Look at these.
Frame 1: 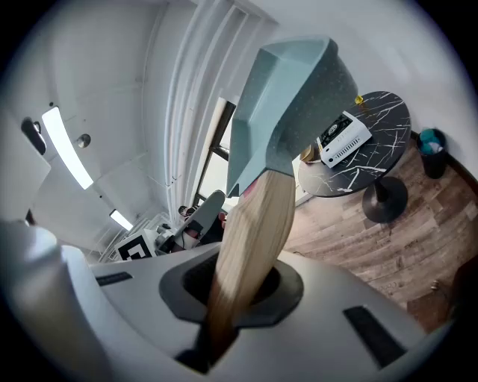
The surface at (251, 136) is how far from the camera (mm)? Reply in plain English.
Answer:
Maybe 186 millimeters.
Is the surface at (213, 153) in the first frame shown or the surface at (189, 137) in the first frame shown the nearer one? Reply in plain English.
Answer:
The surface at (189, 137) in the first frame shown, by the look of it.
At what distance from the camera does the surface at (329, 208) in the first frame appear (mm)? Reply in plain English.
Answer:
It's roughly 1096 millimeters from the lens.
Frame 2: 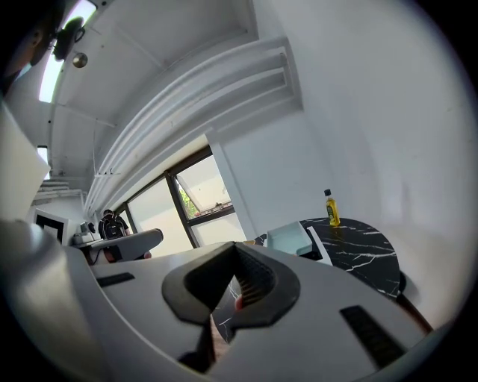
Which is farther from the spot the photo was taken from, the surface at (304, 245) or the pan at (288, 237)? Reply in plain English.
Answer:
The pan at (288, 237) is deeper.
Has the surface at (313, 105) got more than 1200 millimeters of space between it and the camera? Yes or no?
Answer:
no
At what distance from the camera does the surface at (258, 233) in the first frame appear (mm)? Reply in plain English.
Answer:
Maybe 54 millimeters.
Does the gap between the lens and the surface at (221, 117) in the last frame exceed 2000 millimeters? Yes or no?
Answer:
no
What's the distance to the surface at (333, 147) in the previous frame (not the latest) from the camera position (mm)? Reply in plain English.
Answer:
Approximately 422 millimeters.
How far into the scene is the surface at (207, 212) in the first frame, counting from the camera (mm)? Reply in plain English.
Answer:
Somewhere near 167 millimeters.
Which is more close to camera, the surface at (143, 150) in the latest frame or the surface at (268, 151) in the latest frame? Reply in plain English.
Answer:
Closer: the surface at (268, 151) in the latest frame
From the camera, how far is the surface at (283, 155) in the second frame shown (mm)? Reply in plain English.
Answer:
The surface at (283, 155) in the second frame shown sits about 1005 millimeters away.
